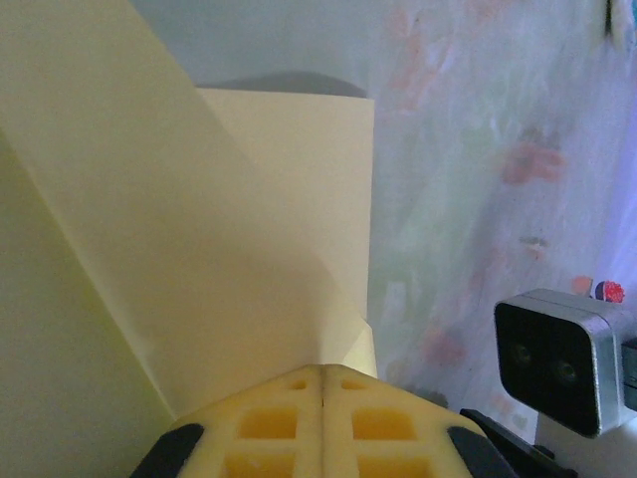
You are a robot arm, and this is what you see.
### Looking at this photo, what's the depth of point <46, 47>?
4.8 centimetres

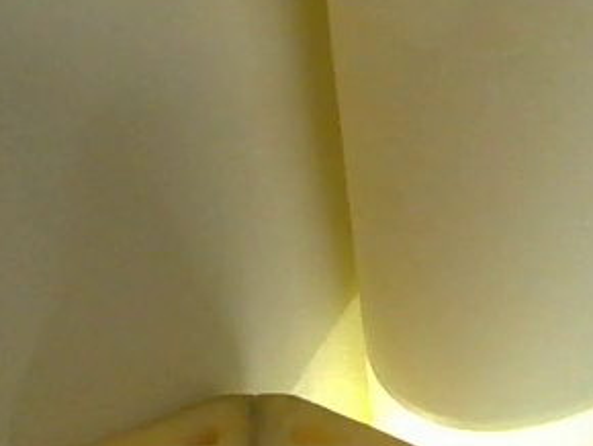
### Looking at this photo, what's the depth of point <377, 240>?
9.6 centimetres

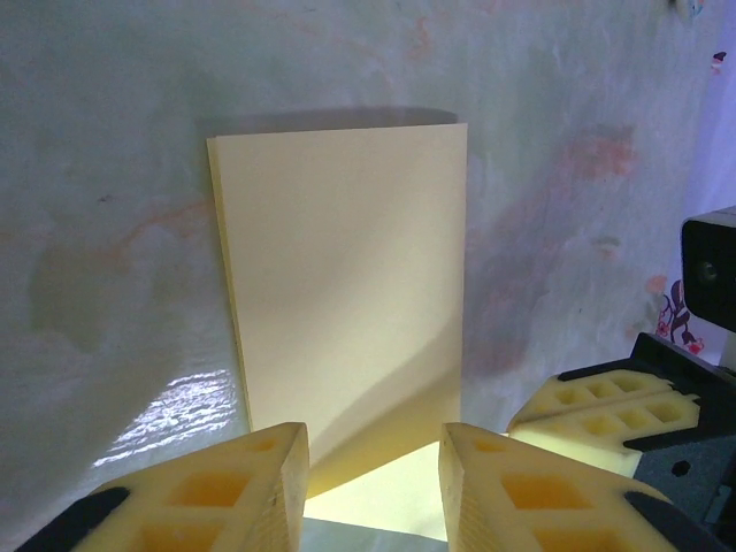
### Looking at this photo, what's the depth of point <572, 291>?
29.6 centimetres

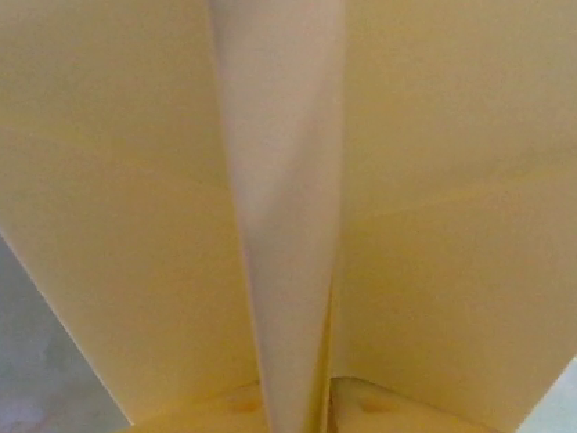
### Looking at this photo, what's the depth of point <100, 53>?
8.1 centimetres

